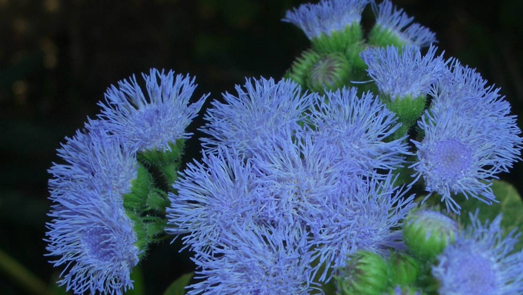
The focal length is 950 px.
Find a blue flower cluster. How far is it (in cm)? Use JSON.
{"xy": [307, 190], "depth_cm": 10.0}
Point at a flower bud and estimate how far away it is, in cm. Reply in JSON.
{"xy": [363, 278], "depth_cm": 9.6}
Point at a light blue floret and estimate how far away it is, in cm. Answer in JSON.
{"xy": [488, 282], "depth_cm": 9.5}
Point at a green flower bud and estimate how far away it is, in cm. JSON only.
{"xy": [428, 233], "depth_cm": 9.7}
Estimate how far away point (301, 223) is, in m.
0.10
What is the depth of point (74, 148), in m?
0.11
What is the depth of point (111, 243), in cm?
10.3
